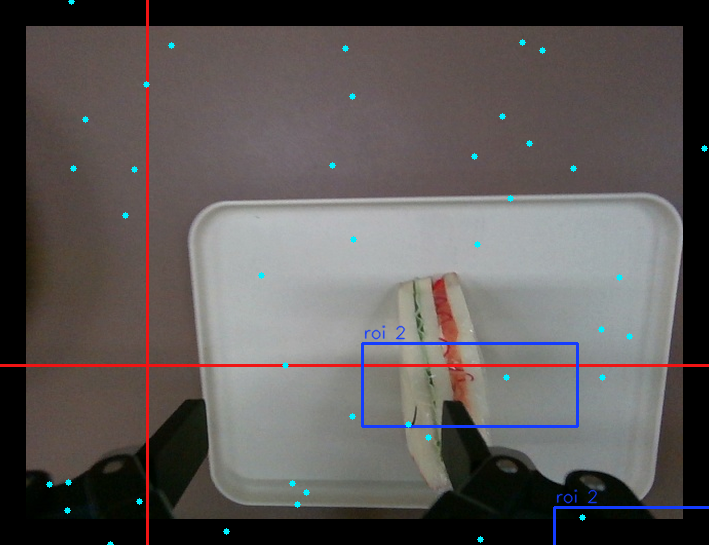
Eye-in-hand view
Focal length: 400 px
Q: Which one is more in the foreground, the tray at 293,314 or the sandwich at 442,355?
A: The sandwich is closer to the camera.
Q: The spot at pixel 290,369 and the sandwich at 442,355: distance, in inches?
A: I'd say 5.7 inches.
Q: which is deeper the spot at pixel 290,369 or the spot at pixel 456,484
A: The spot at pixel 290,369, I'd say.
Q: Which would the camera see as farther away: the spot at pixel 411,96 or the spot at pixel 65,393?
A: Probably the spot at pixel 65,393.
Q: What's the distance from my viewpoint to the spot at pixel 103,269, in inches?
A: Somewhere near 13.1 inches.
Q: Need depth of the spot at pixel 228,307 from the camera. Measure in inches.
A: 13.0 inches.
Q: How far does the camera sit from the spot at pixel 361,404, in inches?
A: The spot at pixel 361,404 sits about 13.3 inches away.
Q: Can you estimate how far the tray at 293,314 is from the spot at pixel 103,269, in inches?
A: About 6.5 inches.
